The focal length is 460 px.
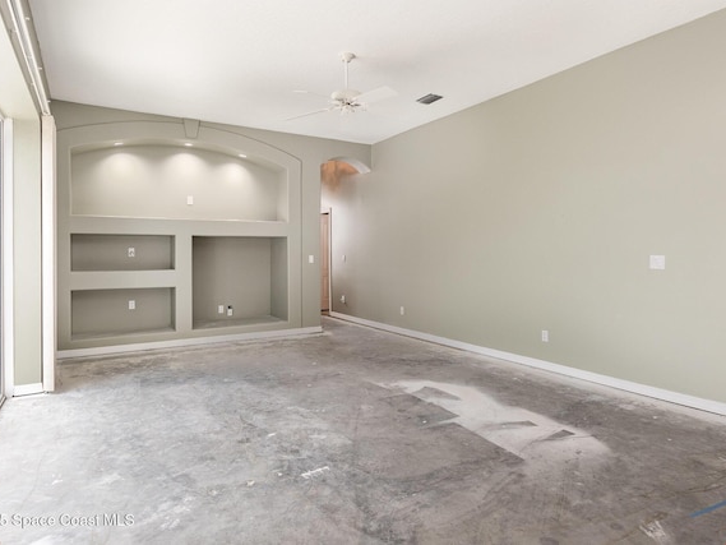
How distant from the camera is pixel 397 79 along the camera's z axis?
188 inches

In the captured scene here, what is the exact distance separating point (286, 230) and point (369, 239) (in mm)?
1473

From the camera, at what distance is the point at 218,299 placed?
698 cm

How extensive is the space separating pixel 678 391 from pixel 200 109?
588 centimetres

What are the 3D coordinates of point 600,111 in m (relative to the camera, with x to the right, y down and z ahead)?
(2.23, -1.51, 4.26)

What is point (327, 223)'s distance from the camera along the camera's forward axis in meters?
8.81

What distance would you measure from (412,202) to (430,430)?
13.4 feet

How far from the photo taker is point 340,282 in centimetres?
854

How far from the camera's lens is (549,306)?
188 inches

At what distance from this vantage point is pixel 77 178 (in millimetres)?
5824

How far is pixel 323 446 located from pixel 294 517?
800mm

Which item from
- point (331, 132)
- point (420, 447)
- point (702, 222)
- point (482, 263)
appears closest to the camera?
point (420, 447)

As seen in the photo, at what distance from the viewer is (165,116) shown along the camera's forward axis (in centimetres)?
599

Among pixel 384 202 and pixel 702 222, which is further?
pixel 384 202

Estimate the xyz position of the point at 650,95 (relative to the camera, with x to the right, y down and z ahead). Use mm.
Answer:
(2458, -1518, 3881)

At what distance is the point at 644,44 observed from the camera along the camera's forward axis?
153 inches

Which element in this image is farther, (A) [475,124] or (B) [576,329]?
(A) [475,124]

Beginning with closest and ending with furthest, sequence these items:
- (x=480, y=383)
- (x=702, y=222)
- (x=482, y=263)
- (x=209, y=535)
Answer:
(x=209, y=535)
(x=702, y=222)
(x=480, y=383)
(x=482, y=263)

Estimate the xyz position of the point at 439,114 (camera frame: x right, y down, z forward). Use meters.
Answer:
(1.00, -2.07, 5.96)

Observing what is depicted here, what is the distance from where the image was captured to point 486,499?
2307 millimetres

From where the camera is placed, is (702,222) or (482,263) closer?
(702,222)

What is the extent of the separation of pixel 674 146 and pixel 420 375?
3024 millimetres

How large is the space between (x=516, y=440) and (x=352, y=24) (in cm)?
335
